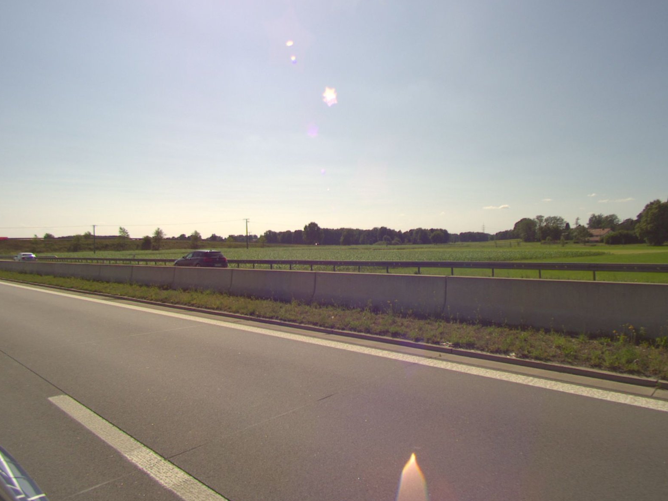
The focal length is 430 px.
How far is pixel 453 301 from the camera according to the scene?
7.87m

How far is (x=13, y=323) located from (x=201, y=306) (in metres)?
4.04

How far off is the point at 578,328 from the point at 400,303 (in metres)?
3.24

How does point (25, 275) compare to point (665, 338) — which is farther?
point (25, 275)

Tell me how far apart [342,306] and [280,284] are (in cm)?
241

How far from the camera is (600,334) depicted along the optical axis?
20.1 feet

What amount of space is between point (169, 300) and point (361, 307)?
21.6ft

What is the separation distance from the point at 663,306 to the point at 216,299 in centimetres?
995

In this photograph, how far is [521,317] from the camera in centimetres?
698

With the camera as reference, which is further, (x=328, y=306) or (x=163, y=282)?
(x=163, y=282)

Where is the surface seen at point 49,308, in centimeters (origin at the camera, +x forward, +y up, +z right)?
(1189, -155, -784)

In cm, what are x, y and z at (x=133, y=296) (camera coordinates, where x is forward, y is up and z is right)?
(1426, -149, -663)

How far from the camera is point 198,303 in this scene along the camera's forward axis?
11.7 m

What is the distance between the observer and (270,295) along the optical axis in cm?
1138

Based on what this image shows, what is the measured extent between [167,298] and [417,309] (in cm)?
808

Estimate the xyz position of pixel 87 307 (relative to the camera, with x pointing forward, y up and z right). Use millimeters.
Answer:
(12205, -1572, -6970)

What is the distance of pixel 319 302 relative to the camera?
32.2ft

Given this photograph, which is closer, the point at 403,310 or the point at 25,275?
the point at 403,310

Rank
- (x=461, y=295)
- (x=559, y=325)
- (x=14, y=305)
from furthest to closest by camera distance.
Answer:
1. (x=14, y=305)
2. (x=461, y=295)
3. (x=559, y=325)

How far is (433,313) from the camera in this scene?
26.2ft

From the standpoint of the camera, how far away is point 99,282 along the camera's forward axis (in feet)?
62.8

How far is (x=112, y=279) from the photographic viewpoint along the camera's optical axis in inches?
732

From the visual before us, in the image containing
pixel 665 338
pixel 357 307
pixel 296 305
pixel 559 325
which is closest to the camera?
pixel 665 338
